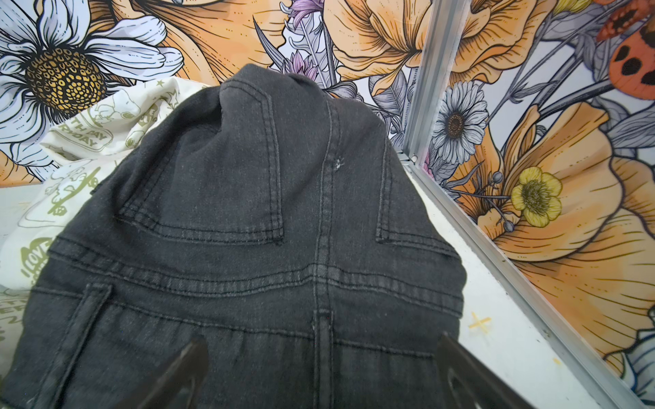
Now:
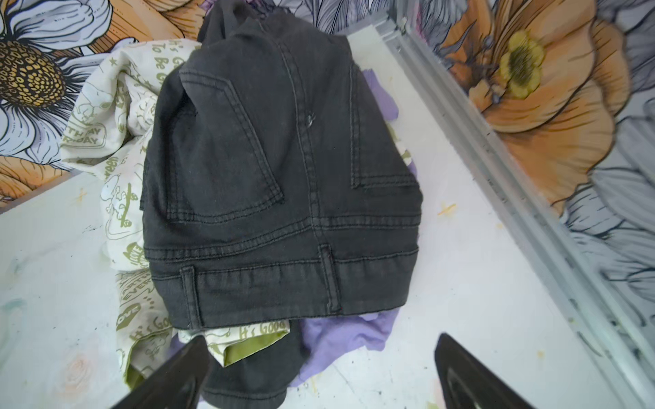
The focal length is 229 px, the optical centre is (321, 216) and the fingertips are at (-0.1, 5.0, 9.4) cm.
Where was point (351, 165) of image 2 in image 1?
[378, 216]
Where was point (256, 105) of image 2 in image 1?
[287, 129]
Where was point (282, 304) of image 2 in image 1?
[226, 403]
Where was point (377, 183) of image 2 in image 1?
[410, 242]
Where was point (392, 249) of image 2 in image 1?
[426, 343]
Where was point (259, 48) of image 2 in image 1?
[306, 91]
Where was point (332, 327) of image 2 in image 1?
out of view
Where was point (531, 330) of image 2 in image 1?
out of view
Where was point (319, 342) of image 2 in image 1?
out of view
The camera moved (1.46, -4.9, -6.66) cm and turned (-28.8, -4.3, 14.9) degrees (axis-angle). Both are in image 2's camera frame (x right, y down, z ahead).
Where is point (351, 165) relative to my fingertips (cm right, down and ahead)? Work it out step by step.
Match in image 1: (378, 216)
Lens distortion: small
With the camera's turn undone = (378, 216) rotated by (28.8, 4.3, -14.9) degrees = (388, 68)
Shift in y = 68 - 165 = -97 px
Pixels from centre = 68 - 216 = -148 px
Depth = (focal length * move down - pixels from centre * move ahead) / shift = (229 * (-4.9) - (-148) * (-6.66)) / (-97) = (-1122.1 - 985.68) / (-97) = -2107.78 / (-97) = 21.7 cm
Right of the camera: about 2.9 cm
Down from the camera: about -4.5 cm
From the fingertips = (right, down, depth) - fingertips = (2.9, -4.5, 21.7) - (-0.1, 5.0, 9.4) = (3.0, -9.5, 12.3) cm
Between the fingers? no
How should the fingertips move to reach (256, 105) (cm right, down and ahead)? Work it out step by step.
Match in image 1: (287, 129)
Lens distortion: small
With the camera's turn undone = (287, 129) rotated by (28.8, 4.3, -14.9) degrees = (246, -31)
Shift in y = -31 - 105 = -136 px
Pixels from centre = -31 - 216 = -247 px
Depth = (focal length * move down - pixels from centre * move ahead) / shift = (229 * (-4.9) - (-247) * (-6.66)) / (-136) = (-1122.1 - 1645.02) / (-136) = -2767.12 / (-136) = 20.3 cm
Right of the camera: about -5.8 cm
Down from the camera: about -9.2 cm
From the fingertips = (right, down, depth) - fingertips = (-5.8, -9.2, 20.3) - (-0.1, 5.0, 9.4) = (-5.7, -14.2, 10.9) cm
Between the fingers? no
